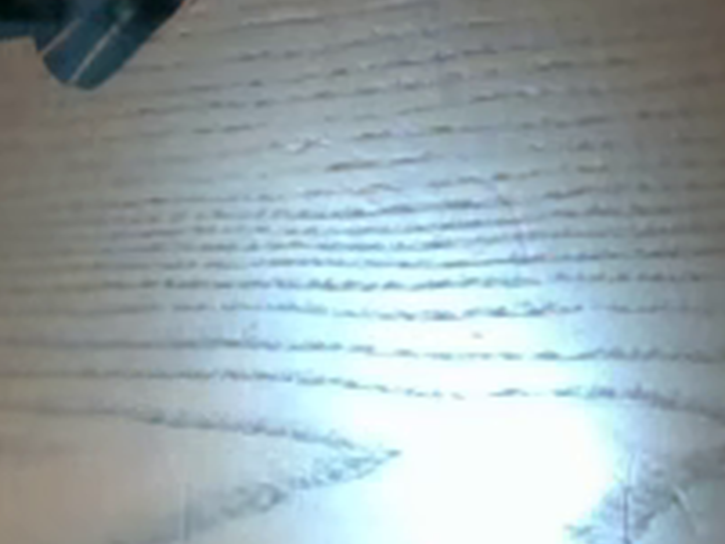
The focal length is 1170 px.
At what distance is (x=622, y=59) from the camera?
0.765 ft

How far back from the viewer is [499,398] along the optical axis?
270mm

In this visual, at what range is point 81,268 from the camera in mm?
278

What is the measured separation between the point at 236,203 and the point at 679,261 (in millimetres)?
97

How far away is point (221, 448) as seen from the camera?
291mm

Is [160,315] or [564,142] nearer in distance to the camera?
[564,142]

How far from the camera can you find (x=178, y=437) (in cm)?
29.3

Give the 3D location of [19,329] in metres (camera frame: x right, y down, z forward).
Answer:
(-0.085, 0.014, 0.289)

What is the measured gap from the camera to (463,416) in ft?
0.897

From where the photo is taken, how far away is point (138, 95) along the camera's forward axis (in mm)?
257

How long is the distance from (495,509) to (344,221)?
0.260 feet

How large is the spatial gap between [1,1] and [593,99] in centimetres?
12.8

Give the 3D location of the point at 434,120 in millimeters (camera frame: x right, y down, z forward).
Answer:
(15, -32, 246)

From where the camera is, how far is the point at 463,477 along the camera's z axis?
280 mm

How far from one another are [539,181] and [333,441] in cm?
8.2

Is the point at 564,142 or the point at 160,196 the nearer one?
the point at 564,142

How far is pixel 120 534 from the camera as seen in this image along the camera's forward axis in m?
0.309

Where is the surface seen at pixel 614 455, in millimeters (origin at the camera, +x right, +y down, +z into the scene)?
(57, 41, 270)

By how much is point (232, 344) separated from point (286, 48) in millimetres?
73

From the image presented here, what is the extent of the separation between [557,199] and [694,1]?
1.92 inches
